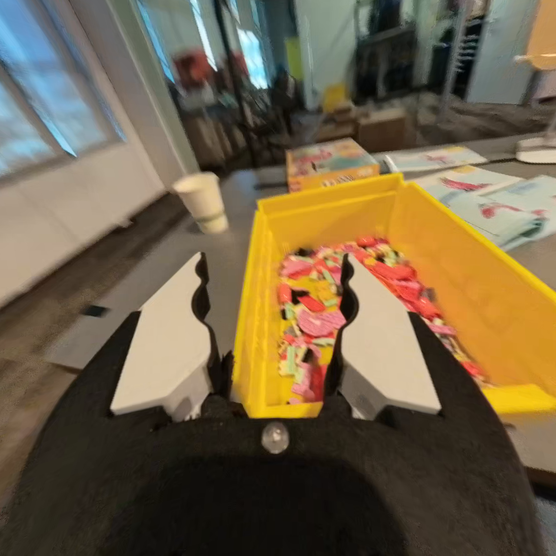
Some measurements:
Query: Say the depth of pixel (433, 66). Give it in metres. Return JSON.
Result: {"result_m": 4.42}
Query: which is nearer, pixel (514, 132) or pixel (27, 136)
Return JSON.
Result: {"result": "pixel (27, 136)"}
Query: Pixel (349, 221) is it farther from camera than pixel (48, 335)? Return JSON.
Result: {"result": false}
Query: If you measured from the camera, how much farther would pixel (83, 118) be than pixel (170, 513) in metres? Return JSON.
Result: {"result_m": 2.42}
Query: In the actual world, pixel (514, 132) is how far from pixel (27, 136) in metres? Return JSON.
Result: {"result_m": 4.64}
